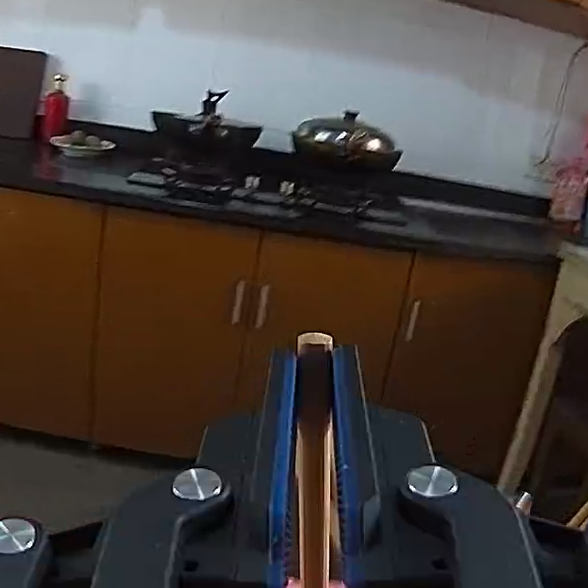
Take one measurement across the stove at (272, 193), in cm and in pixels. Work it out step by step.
Physical size ≈ 78.0 cm
Opposite edges: (129, 175), (403, 210)
Size in pixels = √((403 - 129)² + (210 - 175)²) = 276 px
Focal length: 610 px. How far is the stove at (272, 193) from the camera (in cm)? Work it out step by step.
Distance from the camera = focal length · physical size / size in pixels = 610 · 78.0 / 276 = 172.4 cm
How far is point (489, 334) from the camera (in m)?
1.536
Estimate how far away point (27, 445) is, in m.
1.454
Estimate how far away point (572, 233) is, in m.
1.894
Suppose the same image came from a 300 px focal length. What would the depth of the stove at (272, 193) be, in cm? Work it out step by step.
Distance from the camera = focal length · physical size / size in pixels = 300 · 78.0 / 276 = 84.8 cm
